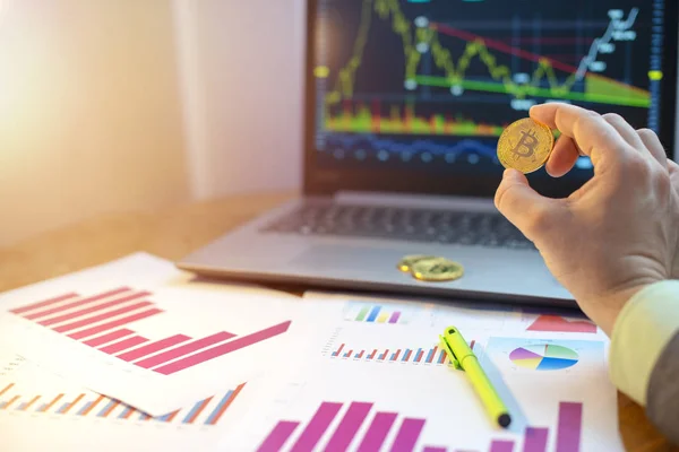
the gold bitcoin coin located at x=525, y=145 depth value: 31.9in.
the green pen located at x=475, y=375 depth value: 28.7in.
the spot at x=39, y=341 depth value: 31.7in.
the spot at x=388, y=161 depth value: 43.3in.
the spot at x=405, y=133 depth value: 43.2in.
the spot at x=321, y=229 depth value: 39.6in.
